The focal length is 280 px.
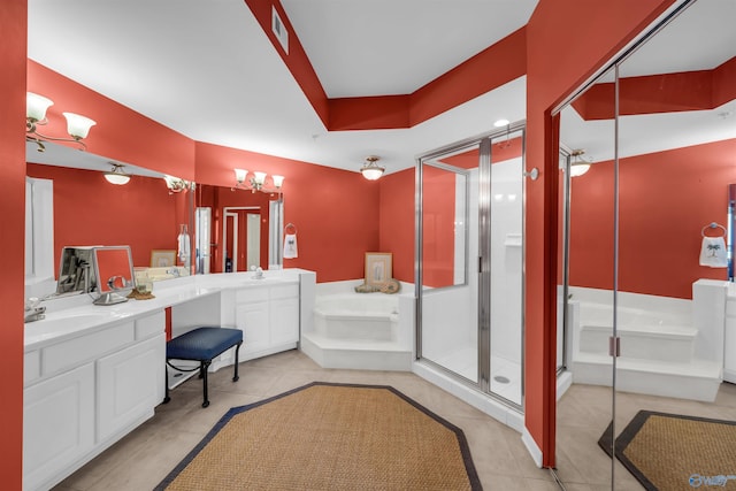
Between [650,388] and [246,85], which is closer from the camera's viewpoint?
[650,388]

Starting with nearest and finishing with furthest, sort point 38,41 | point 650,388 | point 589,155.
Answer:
point 650,388 → point 589,155 → point 38,41

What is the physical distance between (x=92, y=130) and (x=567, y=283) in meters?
3.45

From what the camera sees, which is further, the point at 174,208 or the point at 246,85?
the point at 174,208

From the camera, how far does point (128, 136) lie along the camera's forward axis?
241cm

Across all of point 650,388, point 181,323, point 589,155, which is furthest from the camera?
point 181,323

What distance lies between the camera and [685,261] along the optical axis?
3.06 ft

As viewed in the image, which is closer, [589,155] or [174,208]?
[589,155]

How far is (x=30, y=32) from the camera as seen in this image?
151cm

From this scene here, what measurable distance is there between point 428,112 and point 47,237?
2927mm

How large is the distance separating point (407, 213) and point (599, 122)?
293 centimetres

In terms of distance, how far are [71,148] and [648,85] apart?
127 inches

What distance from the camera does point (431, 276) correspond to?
3.28 m

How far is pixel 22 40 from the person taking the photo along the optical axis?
40.5 inches

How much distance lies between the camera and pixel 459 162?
313cm

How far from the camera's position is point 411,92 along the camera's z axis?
8.74 ft

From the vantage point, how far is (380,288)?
14.0ft

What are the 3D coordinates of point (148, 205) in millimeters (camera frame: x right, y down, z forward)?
(-2021, -371, 2555)

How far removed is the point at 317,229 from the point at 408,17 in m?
2.84

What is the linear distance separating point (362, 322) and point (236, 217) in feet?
6.63

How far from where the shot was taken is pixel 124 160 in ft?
7.87

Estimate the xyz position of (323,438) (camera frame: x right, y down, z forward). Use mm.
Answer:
(-300, 1308, 1874)

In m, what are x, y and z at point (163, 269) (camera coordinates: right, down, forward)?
(-2.03, 0.24, 2.75)
